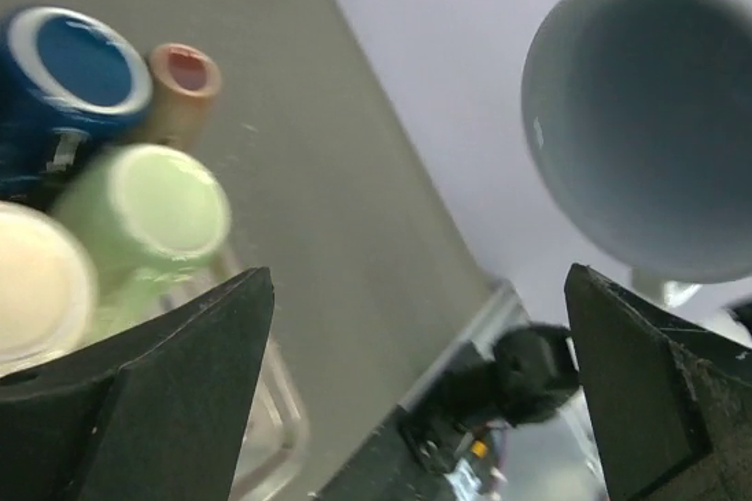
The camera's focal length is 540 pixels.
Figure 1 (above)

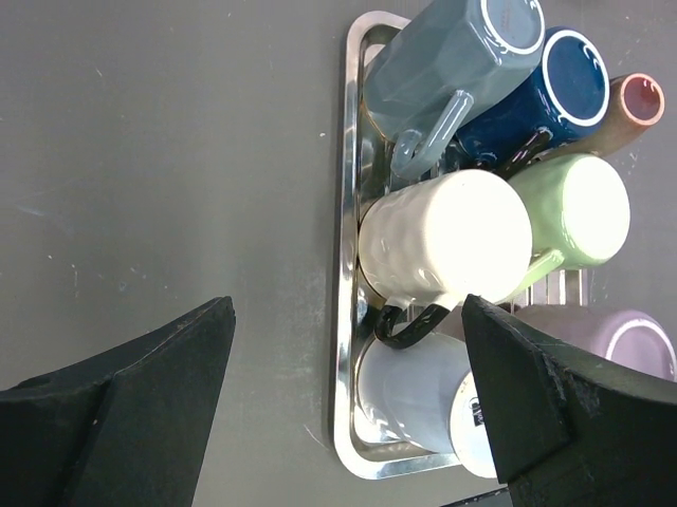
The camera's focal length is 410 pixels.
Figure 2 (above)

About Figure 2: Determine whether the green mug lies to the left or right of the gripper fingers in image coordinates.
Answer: right
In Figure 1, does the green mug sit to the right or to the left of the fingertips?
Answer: left
